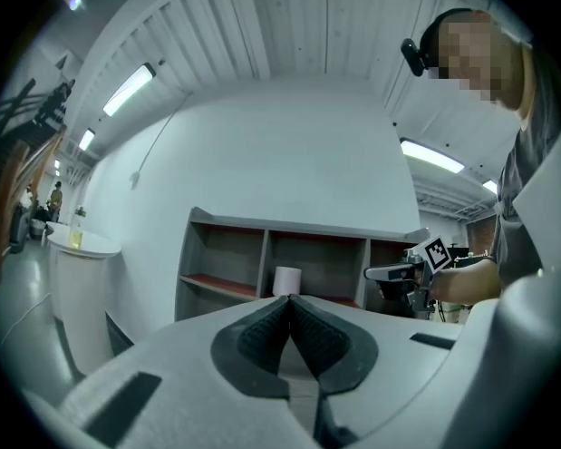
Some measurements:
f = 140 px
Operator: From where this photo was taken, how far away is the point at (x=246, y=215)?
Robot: 599 mm
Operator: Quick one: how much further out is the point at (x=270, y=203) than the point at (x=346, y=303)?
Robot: 227 mm
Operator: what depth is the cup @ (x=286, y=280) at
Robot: 383 mm
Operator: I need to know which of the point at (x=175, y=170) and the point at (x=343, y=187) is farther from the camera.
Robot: The point at (x=175, y=170)
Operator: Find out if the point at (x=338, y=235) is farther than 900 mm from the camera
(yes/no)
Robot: No
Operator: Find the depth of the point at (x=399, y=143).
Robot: 598 mm
